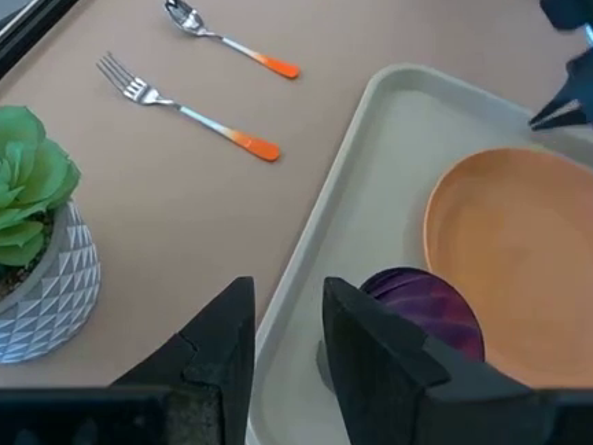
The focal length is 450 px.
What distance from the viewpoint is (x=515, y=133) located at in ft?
1.78

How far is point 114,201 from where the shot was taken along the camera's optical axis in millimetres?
401

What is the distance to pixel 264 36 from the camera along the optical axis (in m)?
0.52

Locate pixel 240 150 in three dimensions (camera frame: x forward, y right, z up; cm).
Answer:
(45.2, -5.8, 7.4)

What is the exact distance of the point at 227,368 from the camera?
6.3cm

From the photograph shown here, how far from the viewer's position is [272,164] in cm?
45.3

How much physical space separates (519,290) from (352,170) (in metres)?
0.19

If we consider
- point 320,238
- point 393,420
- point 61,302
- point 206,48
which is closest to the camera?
point 393,420

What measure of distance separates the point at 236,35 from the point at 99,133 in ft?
0.67

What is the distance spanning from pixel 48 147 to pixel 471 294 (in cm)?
37.1

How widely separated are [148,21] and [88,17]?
0.221 ft

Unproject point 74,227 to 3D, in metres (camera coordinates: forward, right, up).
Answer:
(0.267, -0.140, -0.003)

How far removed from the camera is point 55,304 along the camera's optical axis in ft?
0.87

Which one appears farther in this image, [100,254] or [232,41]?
[232,41]

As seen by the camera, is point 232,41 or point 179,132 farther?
point 232,41

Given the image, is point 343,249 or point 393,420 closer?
point 393,420

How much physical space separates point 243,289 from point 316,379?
30.4 centimetres

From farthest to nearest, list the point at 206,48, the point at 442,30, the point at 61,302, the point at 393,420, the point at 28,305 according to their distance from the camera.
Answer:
1. the point at 442,30
2. the point at 206,48
3. the point at 61,302
4. the point at 28,305
5. the point at 393,420

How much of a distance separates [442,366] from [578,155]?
575 mm

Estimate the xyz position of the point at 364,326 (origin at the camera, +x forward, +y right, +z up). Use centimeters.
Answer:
(8.0, 1.2, -1.8)

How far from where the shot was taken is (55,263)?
0.24 meters

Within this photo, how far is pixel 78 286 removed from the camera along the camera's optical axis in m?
0.29

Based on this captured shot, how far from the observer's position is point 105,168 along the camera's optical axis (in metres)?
0.41
